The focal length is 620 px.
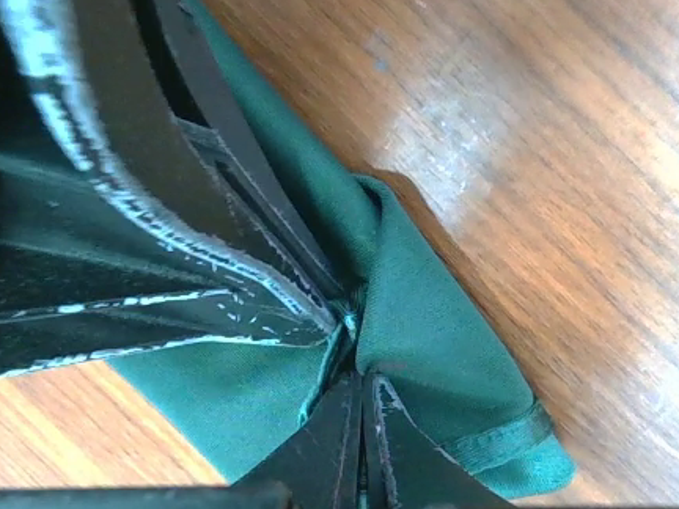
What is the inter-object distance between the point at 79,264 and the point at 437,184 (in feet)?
0.248

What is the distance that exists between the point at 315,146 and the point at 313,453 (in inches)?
2.89

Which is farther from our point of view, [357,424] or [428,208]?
[428,208]

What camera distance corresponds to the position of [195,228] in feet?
0.290

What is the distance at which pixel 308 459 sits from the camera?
8.9 centimetres

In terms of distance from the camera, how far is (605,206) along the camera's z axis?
127 millimetres

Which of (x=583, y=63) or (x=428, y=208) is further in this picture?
(x=428, y=208)

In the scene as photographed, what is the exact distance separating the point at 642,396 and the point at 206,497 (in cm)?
13.1

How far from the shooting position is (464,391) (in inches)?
5.36

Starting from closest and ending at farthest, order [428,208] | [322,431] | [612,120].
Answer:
[322,431]
[612,120]
[428,208]

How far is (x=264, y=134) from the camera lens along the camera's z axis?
0.142 m

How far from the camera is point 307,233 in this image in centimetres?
13.2

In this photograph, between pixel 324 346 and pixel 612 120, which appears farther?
pixel 324 346

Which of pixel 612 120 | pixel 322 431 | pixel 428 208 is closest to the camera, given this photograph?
pixel 322 431

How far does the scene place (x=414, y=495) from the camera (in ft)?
0.243

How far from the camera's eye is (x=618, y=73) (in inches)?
4.66

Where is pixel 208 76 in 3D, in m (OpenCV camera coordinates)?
(-0.021, -0.028, 0.102)

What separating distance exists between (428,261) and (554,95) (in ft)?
0.140

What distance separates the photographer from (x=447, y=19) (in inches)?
5.02

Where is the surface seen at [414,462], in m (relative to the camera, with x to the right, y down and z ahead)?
(0.011, 0.030, 0.086)

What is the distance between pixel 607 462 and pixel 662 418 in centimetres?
1.8

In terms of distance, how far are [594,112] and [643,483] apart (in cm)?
9.0

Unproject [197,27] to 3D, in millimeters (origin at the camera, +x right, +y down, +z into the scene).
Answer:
(-22, -35, 99)
